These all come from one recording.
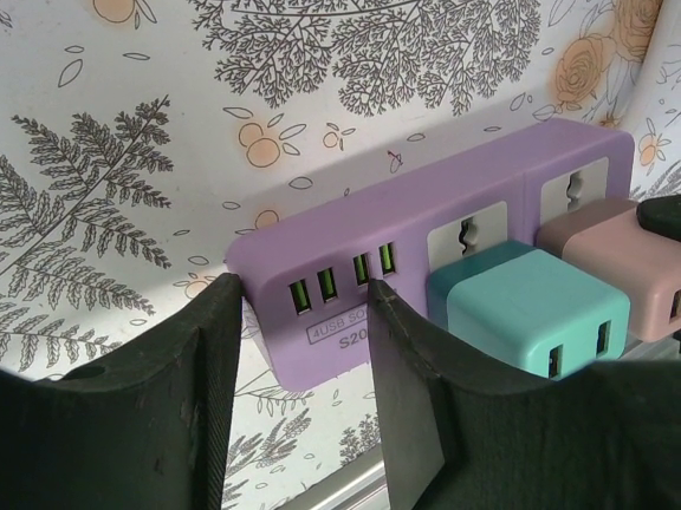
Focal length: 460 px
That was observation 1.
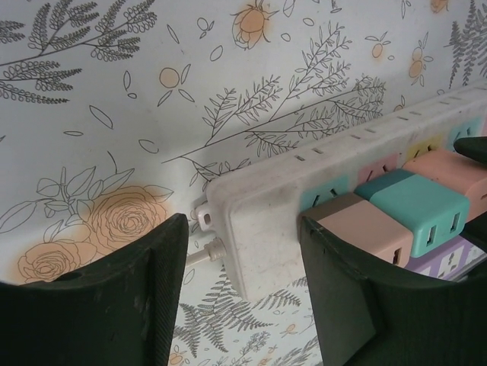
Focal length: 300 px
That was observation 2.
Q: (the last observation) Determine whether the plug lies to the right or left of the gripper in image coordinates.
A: right
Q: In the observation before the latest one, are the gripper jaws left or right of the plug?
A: left
